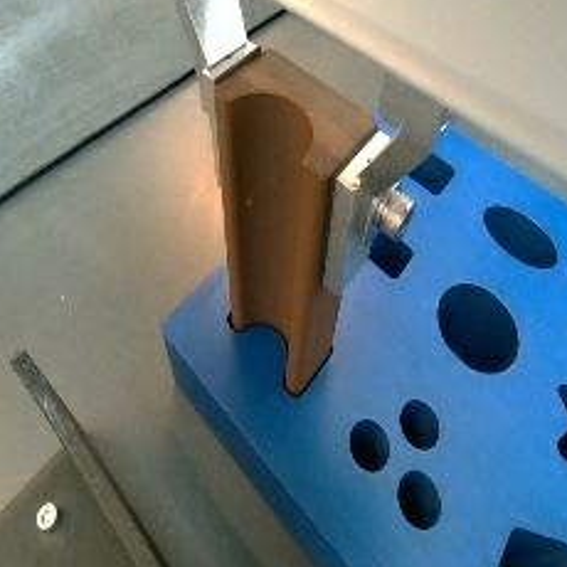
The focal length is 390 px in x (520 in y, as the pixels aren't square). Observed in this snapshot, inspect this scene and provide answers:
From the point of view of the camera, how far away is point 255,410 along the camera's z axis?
17.2 centimetres

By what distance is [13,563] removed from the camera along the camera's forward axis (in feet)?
0.56

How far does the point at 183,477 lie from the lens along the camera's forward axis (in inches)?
8.00

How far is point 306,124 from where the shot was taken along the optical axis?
0.374ft

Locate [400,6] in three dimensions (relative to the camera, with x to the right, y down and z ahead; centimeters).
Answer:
(2.2, -3.9, 7.3)

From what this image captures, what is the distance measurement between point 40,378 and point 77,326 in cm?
9.6

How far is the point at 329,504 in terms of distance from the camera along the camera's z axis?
15.6 cm

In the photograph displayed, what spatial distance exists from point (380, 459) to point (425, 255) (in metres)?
0.09

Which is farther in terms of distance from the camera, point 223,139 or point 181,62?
point 181,62

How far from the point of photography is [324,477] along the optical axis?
16.1 cm

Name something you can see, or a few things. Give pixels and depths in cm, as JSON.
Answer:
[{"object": "blue board", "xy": [245, 388], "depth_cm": 17.7}]

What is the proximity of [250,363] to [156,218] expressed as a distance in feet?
0.48

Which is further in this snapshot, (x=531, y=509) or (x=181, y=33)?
(x=181, y=33)

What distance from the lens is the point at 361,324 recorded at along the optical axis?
0.20 meters

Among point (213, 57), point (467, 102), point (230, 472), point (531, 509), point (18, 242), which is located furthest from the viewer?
point (18, 242)

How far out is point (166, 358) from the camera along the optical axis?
0.23 meters

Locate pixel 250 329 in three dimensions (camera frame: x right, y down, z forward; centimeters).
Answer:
(-1.7, 1.7, 19.1)

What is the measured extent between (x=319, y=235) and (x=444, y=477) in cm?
10.6
